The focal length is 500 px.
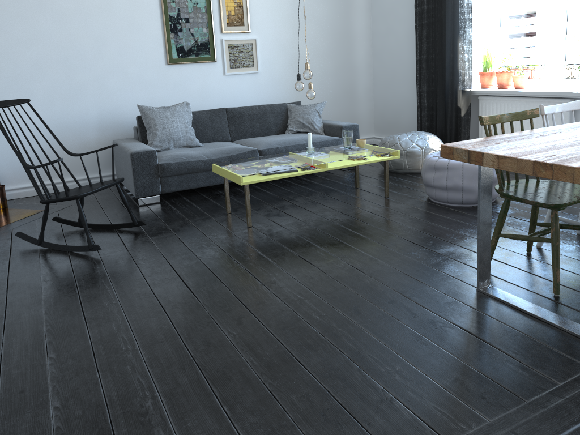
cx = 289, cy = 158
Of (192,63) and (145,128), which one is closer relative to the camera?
(145,128)

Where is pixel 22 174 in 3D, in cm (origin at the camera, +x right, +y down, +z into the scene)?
(-263, 16, 491)

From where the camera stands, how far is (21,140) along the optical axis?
16.0 ft

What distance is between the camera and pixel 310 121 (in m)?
5.50

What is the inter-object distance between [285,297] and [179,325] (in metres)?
0.53

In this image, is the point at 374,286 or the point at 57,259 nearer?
the point at 374,286

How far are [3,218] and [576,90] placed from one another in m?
5.04

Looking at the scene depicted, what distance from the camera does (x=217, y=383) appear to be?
183 centimetres

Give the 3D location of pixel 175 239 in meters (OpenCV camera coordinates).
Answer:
(-0.78, 0.56, 3.42)

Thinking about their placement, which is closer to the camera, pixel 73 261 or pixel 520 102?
pixel 73 261

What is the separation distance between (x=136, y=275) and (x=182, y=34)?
3.30m

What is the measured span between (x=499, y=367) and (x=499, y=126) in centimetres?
363

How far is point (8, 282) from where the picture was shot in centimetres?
286

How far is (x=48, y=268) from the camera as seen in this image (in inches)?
120

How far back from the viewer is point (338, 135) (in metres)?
5.27

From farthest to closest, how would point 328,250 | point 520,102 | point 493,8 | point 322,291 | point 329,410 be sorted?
point 493,8, point 520,102, point 328,250, point 322,291, point 329,410

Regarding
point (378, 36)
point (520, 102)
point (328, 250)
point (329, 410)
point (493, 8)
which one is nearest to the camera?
point (329, 410)

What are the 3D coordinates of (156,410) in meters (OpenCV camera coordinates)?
(-0.45, 0.86, 1.70)

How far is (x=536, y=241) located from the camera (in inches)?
95.3

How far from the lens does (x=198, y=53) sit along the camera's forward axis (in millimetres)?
5555

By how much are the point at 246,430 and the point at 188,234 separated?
2037 mm

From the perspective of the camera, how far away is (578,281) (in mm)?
2464

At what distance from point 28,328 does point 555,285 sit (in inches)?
97.1
